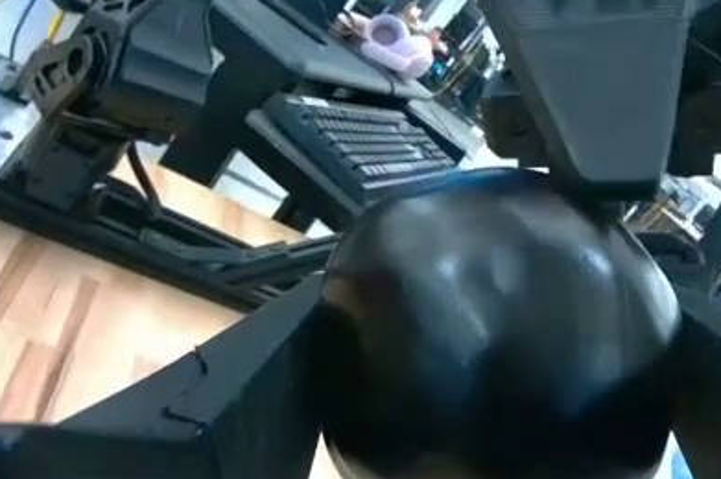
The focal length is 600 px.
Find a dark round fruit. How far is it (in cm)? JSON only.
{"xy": [498, 304], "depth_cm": 7.6}
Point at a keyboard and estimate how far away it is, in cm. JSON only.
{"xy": [364, 144], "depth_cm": 75.3}
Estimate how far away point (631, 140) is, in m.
0.09
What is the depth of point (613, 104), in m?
0.09
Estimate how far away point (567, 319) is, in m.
0.08
